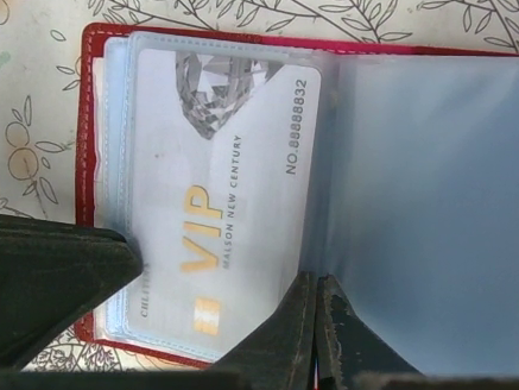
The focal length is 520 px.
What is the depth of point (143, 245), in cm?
15.5
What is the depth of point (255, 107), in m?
0.136
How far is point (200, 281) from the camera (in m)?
0.151
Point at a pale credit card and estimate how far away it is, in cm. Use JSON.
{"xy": [225, 109], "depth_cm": 13.8}
